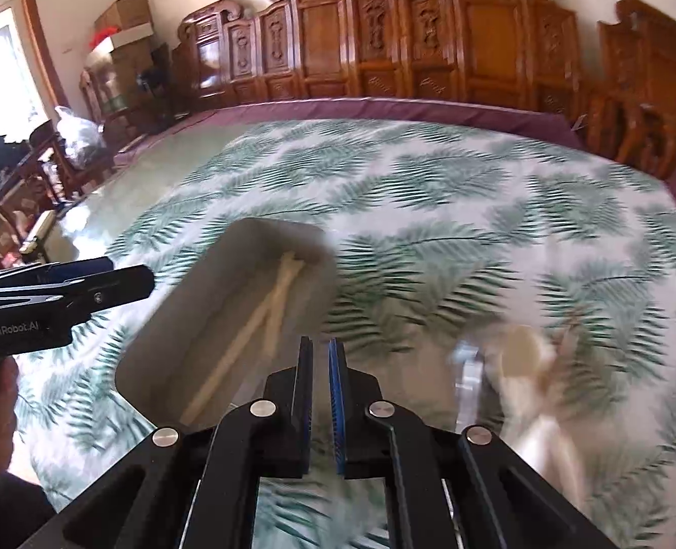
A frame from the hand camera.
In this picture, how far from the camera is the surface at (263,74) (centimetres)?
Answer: 126.7 centimetres, roughly.
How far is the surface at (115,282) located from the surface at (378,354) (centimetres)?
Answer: I get 19.1 centimetres.
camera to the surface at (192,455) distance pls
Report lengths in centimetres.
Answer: Somewhere near 6.6 centimetres.
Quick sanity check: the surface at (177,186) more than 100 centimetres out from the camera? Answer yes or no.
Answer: no
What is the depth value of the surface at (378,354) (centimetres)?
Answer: It's about 24.1 centimetres away.
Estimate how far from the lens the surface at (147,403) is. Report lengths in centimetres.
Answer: It's roughly 21.1 centimetres from the lens.
